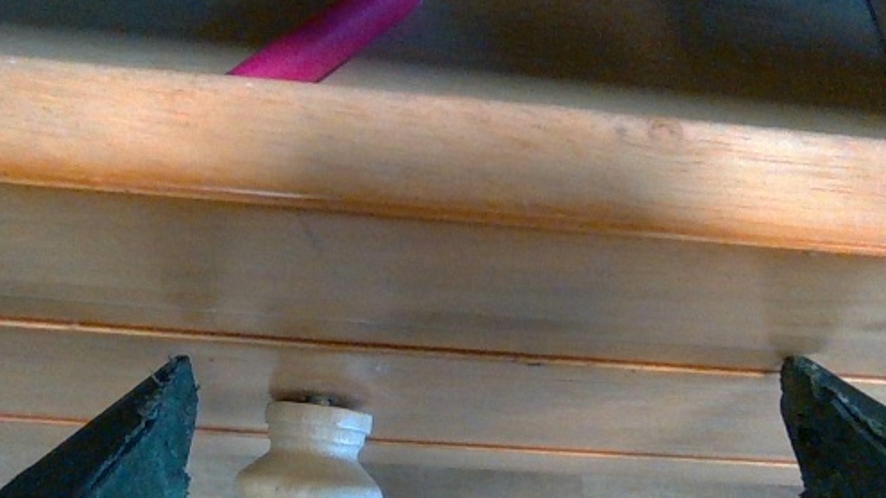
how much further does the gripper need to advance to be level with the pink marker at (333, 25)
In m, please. Roughly 0.111m.
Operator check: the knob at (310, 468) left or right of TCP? That's left.
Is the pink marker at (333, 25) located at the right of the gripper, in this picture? Nope
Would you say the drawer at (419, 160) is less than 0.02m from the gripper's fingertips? Nope
